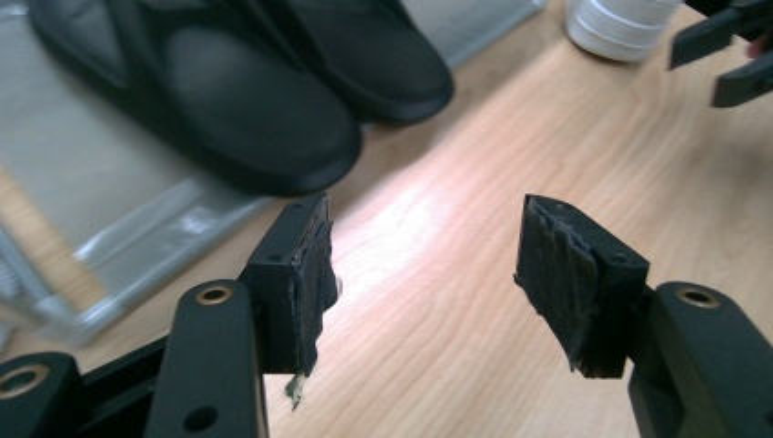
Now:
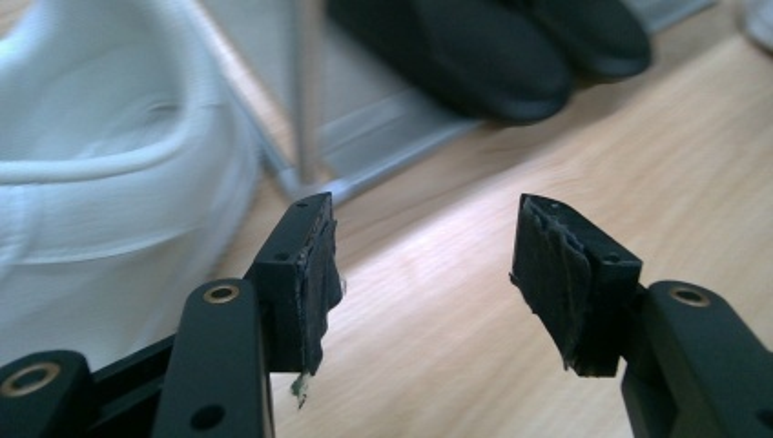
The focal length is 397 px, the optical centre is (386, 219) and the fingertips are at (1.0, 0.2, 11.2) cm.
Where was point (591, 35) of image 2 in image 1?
[386, 81]
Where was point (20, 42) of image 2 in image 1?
out of view
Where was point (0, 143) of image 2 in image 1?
out of view
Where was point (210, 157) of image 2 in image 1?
out of view
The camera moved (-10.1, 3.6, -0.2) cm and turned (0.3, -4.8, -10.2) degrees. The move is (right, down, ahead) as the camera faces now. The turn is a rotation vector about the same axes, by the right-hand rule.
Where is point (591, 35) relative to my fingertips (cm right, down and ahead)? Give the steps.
Match in image 1: (386, 81)
Lens distortion: small
Without the rotation = (386, 81) rotated by (-0.3, 4.8, 10.2) degrees = (444, 88)
Disparity in x = 444 - 591 = -147 px
Pixels from centre = 444 - 386 = 58 px
Depth = (focal length × move right - pixels from centre × move ahead) / disparity = (397 × (-10.1) - 58 × (-0.2)) / (-147) = (-4009.7 - (-11.6)) / (-147) = -3998.1 / (-147) = 27.2 cm
Right of the camera ≈ 14.2 cm
Down from the camera ≈ -12.7 cm
From the fingertips = (right, down, depth) - fingertips = (14.2, -12.7, 27.2) - (1.0, 0.2, 11.2) = (13.2, -12.9, 16.0) cm
Between the fingers? no
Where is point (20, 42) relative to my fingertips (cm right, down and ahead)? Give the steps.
Match in image 1: out of view, so can't triangulate
Estimated depth ≈ 13.7 cm
Right of the camera = (x - centre x) × depth / focal length = (20 - 386) × 13.7 / 397 = -12.6 cm
Down from the camera = (y - centre y) × depth / focal length = (42 - 219) × 13.7 / 397 = -6.1 cm
From the fingertips = (right, down, depth) - fingertips = (-12.6, -6.1, 13.7) - (1.0, 0.2, 11.2) = (-13.6, -6.3, 2.5) cm
Between the fingers? no
